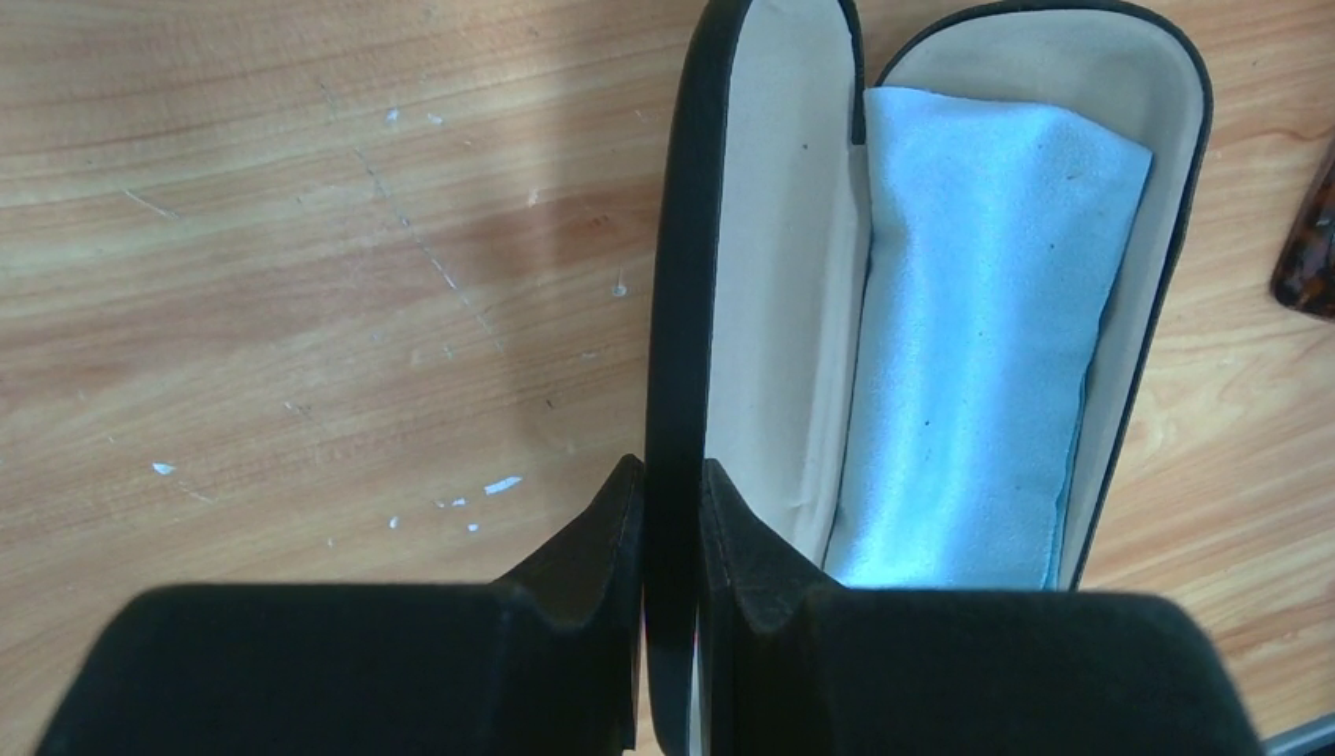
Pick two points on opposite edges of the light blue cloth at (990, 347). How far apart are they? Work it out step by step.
Real size ~ 4.7 cm
Opposite edges: (859, 336), (1091, 356)
Apparent size = sqrt((1091 - 859)**2 + (356 - 336)**2) = 233 px
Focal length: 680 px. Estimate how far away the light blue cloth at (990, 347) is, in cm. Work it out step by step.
Depth = focal length * real size / apparent size = 680 * 4.7 / 233 = 13.7 cm
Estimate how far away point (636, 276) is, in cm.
15.2
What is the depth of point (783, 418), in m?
0.155
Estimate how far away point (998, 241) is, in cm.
13.7
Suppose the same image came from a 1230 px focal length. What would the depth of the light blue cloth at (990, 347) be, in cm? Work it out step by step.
Depth = focal length * real size / apparent size = 1230 * 4.7 / 233 = 24.8 cm
